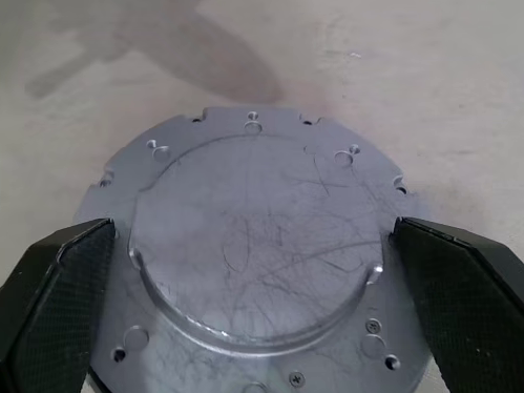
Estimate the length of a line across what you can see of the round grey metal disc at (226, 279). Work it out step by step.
Actual size ≈ 6.6 cm
Edge pixels: (108, 287), (400, 268)
Size in pixels = √((400 − 108)² + (287 − 268)²) = 293 px
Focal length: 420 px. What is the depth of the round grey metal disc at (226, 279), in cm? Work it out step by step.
Depth = focal length × actual size ÷ size in pixels = 420 × 6.6 ÷ 293 = 9.5 cm
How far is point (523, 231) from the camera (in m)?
0.139
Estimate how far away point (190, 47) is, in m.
0.186
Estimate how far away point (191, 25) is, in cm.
19.2
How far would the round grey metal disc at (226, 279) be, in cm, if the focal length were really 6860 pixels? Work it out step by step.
Depth = focal length × actual size ÷ size in pixels = 6860 × 6.6 ÷ 293 = 154.5 cm
